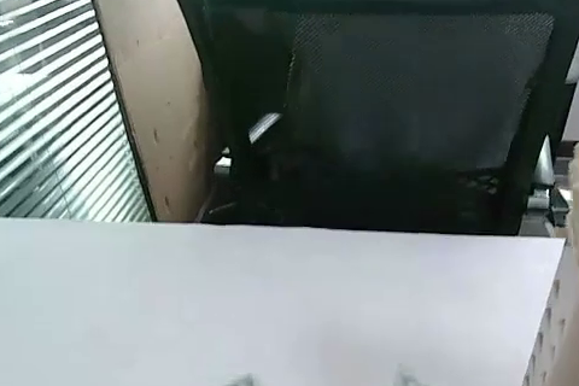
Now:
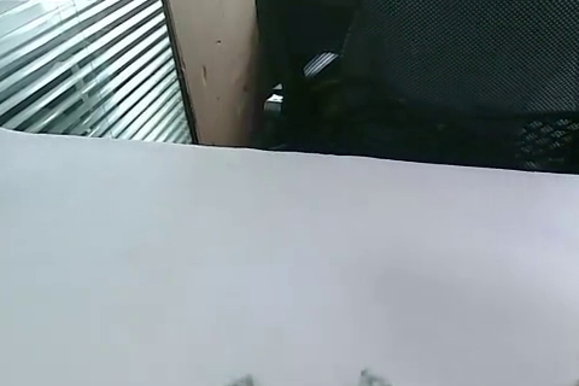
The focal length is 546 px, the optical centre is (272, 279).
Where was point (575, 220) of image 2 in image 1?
[492, 280]
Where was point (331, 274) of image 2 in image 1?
[281, 344]
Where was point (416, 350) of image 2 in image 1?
out of view
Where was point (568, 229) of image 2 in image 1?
[486, 290]
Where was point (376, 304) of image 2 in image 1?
[323, 371]
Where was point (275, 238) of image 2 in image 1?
[230, 311]
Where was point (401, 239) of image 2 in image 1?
[342, 307]
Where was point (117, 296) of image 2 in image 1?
[85, 378]
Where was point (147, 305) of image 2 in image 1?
[114, 385]
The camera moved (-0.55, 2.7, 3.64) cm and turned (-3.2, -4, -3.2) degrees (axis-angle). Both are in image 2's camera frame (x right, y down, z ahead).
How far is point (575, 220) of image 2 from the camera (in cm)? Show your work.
Same point in image 1: (492, 280)
Lens distortion: small
Without the rotation = (492, 280) rotated by (3.2, 4, 3.2) degrees = (538, 263)
Disparity in y = 263 - 220 = 43 px
Pixels from centre = 263 - 279 = -16 px
Depth = (focal length * move down - pixels from centre * move ahead) / disparity = (546 * 2.7 - (-16) * 3.64) / 43 = (1474.2 - (-58.24)) / 43 = 1532.44 / 43 = 35.6 cm
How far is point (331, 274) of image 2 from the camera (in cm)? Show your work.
Same point in image 1: (281, 344)
Lens distortion: small
Without the rotation = (281, 344) rotated by (3.2, 4, 3.2) degrees = (316, 315)
Disparity in y = 315 - 274 = 41 px
Pixels from centre = 315 - 279 = 36 px
Depth = (focal length * move down - pixels from centre * move ahead) / disparity = (546 * 2.7 - 36 * 3.64) / 41 = (1474.2 - 131.04) / 41 = 1343.16 / 41 = 32.8 cm
